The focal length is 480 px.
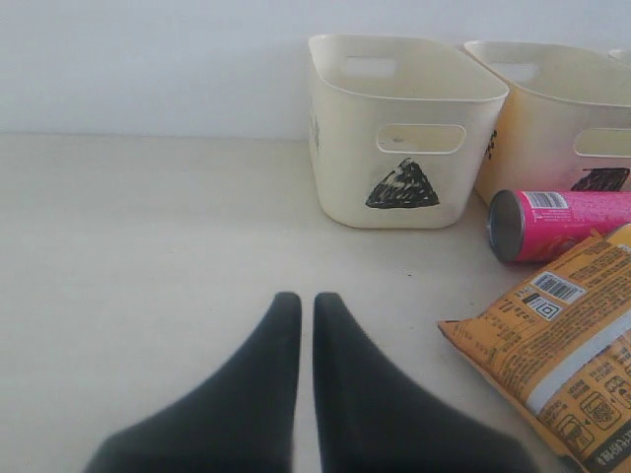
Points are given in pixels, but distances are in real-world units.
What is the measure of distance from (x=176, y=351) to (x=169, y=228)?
165mm

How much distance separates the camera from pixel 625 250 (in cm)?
31.8

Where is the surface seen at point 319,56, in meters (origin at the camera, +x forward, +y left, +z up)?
(0.589, -0.008, 0.191)

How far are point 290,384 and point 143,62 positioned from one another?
61.3 centimetres

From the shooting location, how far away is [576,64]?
0.618 m

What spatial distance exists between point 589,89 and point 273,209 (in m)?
0.418

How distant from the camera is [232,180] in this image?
57.5cm

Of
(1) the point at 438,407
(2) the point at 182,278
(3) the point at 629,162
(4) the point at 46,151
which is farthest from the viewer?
(4) the point at 46,151

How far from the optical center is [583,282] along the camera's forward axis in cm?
31.3

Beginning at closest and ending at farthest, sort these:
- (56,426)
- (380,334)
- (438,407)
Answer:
(438,407), (56,426), (380,334)

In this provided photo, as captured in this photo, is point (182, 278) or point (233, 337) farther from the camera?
point (182, 278)

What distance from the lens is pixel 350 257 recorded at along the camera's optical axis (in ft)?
1.504

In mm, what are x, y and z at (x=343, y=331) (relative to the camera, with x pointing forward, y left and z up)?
(93, -6, -22)

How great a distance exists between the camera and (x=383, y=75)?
641mm

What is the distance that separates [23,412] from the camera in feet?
0.989

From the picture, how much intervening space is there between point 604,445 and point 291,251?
28.6 centimetres

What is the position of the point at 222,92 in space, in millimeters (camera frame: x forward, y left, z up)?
(638, 119, 161)

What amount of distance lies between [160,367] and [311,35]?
0.439 m

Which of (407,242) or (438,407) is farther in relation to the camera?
(407,242)

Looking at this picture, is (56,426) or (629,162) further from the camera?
(629,162)

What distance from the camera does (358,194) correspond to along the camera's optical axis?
0.476 metres

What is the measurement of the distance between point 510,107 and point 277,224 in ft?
0.846

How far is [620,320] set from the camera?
0.894 ft
